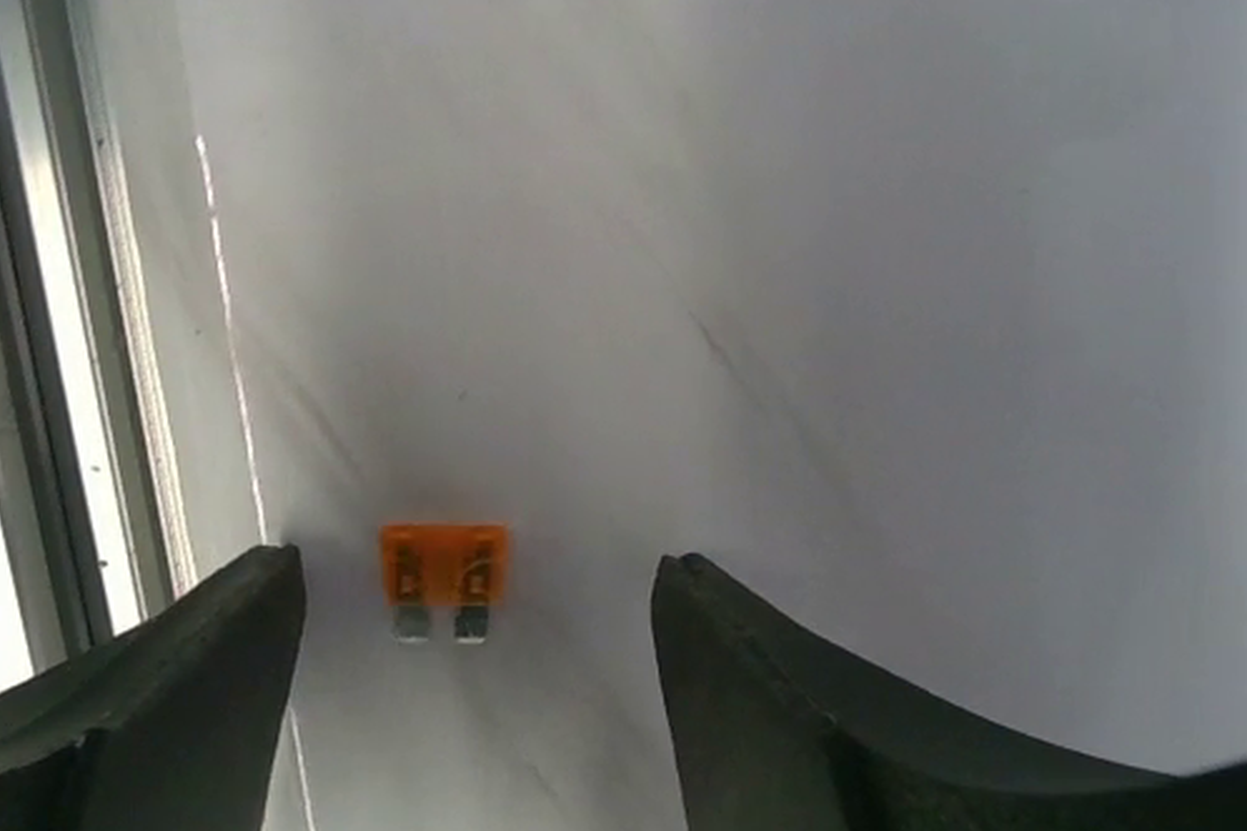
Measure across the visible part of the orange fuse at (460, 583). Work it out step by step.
Real size ≈ 1.9 cm
Edges: (384, 583), (504, 583)
Size in the image = 504 - 384 = 120 px
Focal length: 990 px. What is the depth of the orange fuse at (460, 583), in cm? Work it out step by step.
Depth = focal length · real size / size in the image = 990 · 1.9 / 120 = 15.7 cm
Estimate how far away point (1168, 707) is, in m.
0.17
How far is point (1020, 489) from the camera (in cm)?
15.6
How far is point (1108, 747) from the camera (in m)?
0.17
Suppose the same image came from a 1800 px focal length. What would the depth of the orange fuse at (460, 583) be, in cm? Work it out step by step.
Depth = focal length · real size / size in the image = 1800 · 1.9 / 120 = 28.5 cm
